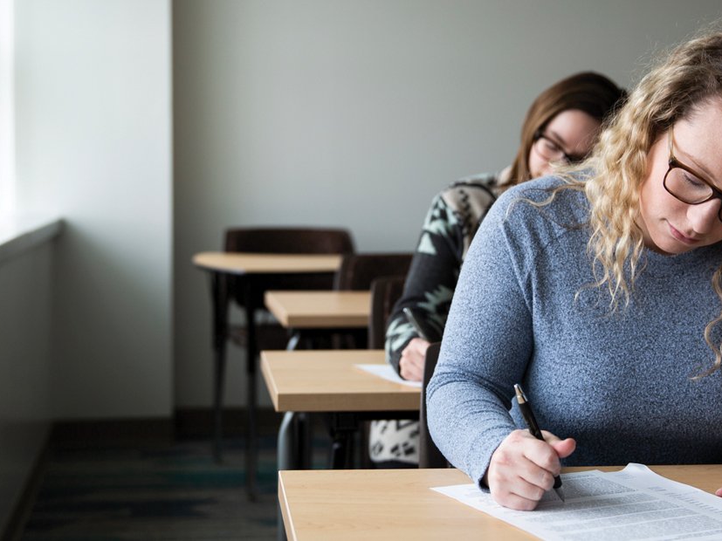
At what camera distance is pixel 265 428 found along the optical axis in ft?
16.6

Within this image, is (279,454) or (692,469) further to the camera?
(279,454)

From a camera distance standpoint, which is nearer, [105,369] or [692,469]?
[692,469]

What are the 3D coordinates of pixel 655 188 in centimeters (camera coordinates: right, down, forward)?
(39, -11, 146)

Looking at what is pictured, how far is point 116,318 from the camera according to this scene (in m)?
4.70

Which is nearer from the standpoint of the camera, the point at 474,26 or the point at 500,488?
the point at 500,488

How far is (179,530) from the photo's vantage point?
3511 mm

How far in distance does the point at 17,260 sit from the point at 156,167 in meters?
1.25

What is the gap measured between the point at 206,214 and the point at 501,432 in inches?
152

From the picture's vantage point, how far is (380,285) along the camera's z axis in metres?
2.64

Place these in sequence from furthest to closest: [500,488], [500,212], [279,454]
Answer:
[279,454]
[500,212]
[500,488]

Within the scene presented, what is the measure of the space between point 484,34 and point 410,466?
10.4 feet

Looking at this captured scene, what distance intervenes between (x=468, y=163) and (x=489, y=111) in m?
0.27

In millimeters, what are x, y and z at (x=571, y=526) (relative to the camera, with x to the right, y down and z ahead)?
(220, 268, 1160)

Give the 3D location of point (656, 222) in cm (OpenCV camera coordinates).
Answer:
(40, -6, 148)

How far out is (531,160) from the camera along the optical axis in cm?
260

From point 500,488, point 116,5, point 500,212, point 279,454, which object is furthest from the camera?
point 116,5

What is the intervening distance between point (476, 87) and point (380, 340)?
282cm

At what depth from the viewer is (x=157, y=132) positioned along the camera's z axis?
464 cm

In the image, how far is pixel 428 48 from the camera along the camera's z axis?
203 inches

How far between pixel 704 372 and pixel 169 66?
3489mm

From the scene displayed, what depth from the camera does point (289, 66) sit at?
5038mm

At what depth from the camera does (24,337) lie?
11.9ft
